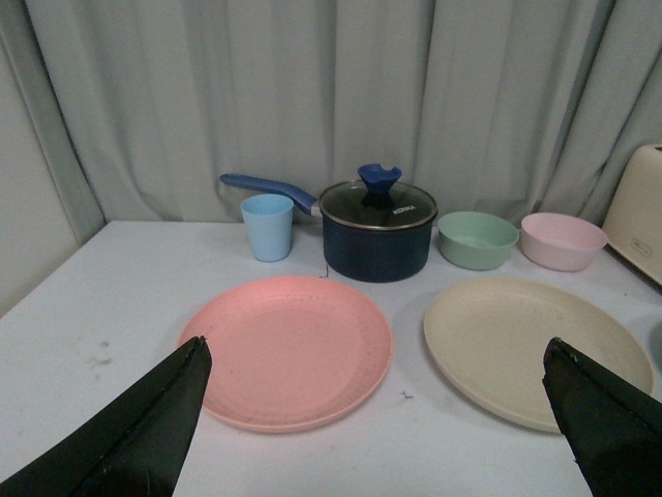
In image terms, the vertical direction the cream toaster must move to reach the beige-cream plate at <490, 326> is down.
With the pink plate at <300, 344> as the reference, the beige-cream plate at <490, 326> lies to the right in the picture.
Looking at the image, the pink plate at <300, 344> is positioned relative to the pot at <387, 204> in this vertical direction: down.
The light blue cup is placed, relative to the beige-cream plate at <490, 326>, to the left in this shot.
Left/right direction to push the pot at <387, 204> to the light blue cup: left.
The cream toaster, compared to the pink plate at <300, 344>, appears on the right side in the image.
Sliding the light blue cup over to the pink plate at <300, 344> would move it in the image in this vertical direction: down.
